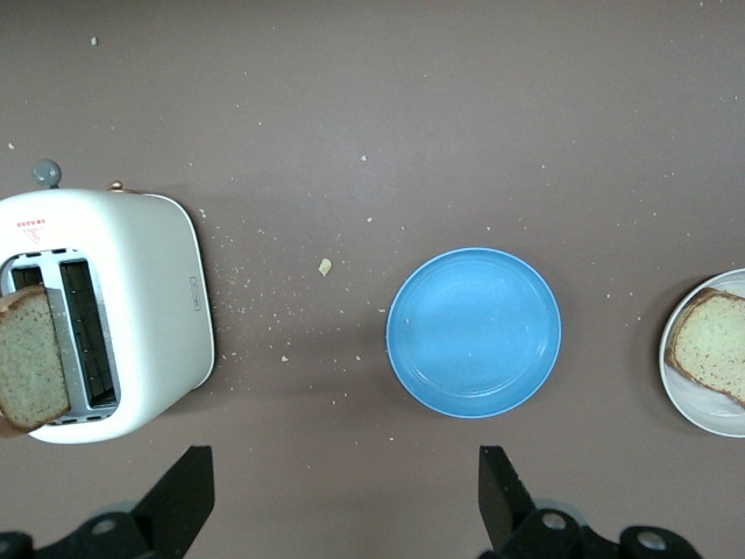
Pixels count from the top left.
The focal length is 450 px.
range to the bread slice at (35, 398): 35.6 cm.
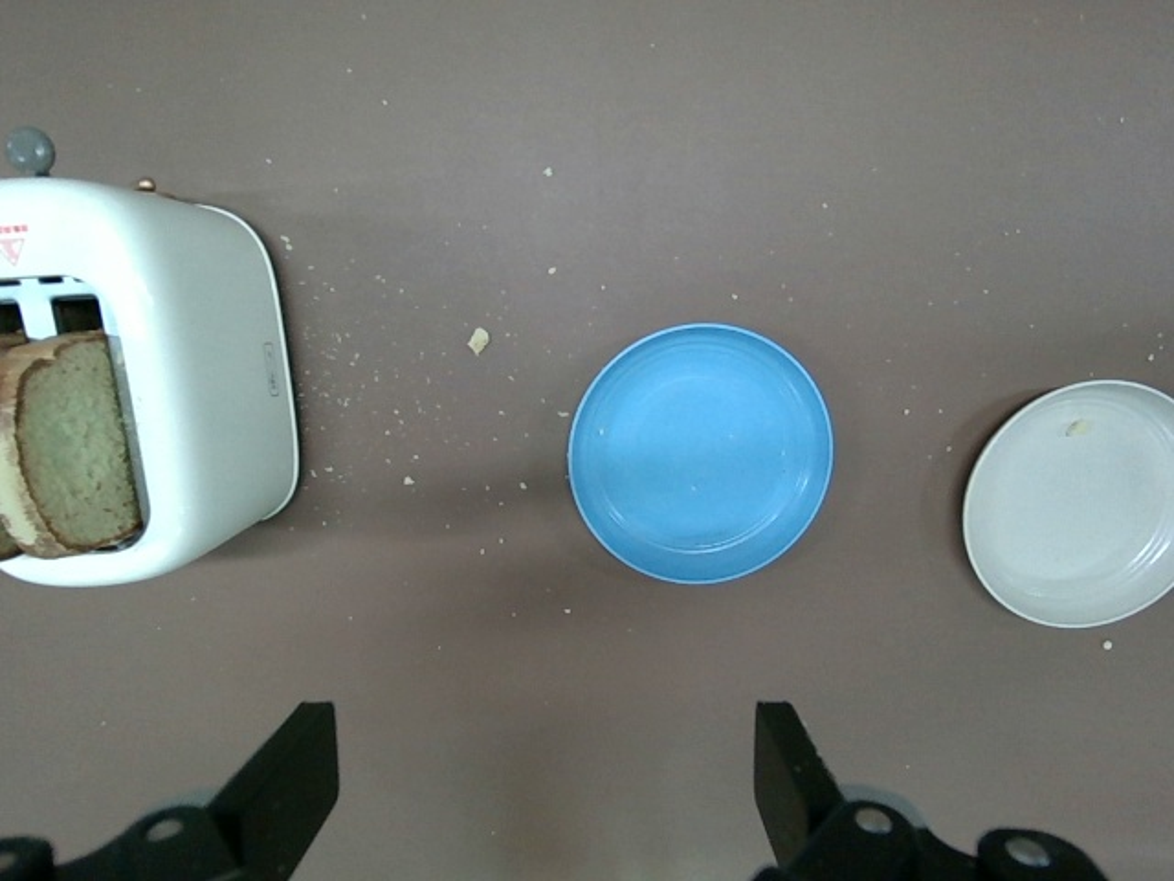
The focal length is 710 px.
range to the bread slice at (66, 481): 35.7 cm.
